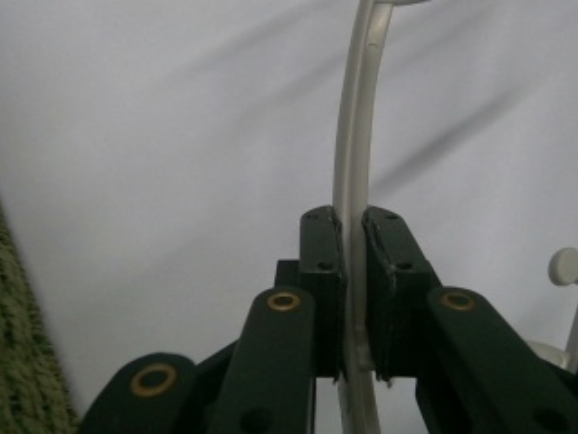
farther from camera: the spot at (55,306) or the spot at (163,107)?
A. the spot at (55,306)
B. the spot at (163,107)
B
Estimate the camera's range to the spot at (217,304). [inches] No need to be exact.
6 inches
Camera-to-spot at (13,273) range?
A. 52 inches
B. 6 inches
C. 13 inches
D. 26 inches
B
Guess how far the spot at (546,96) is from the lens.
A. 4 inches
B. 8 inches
B
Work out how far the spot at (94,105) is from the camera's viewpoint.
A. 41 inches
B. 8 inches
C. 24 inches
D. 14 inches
B
